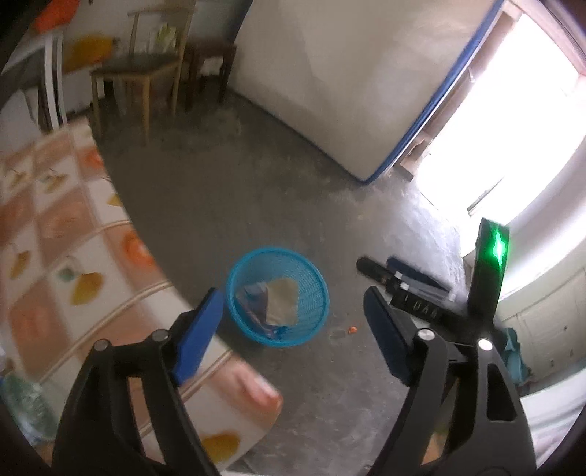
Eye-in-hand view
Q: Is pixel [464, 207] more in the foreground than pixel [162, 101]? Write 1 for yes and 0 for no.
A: 0
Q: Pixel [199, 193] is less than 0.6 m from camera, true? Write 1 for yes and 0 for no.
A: 0
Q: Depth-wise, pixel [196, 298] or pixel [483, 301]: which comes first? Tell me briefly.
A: Looks like pixel [483, 301].
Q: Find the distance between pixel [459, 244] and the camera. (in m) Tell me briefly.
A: I'd estimate 1.457 m.
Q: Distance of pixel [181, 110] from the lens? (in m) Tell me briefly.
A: 1.147 m.
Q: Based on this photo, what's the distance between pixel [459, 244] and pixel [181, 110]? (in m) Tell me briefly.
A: Approximately 2.243 m.
